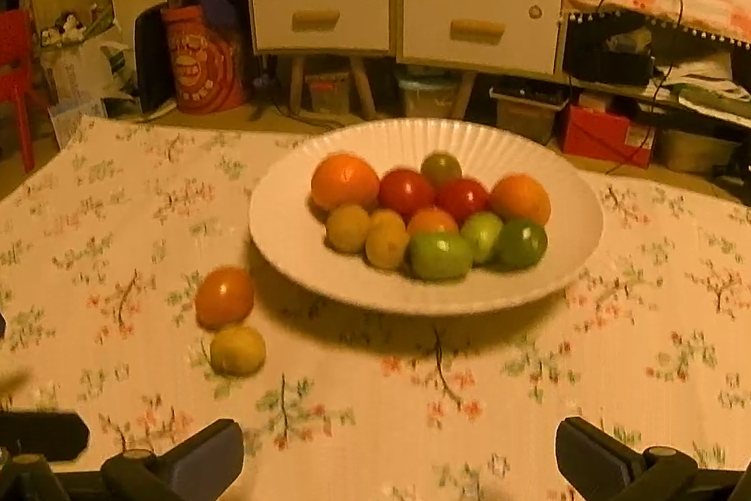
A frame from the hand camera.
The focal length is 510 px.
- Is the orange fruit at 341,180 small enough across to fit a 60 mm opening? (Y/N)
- Y
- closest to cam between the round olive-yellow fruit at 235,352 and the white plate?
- the round olive-yellow fruit
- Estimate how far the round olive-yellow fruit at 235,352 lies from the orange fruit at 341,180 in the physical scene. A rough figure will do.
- about 116 mm
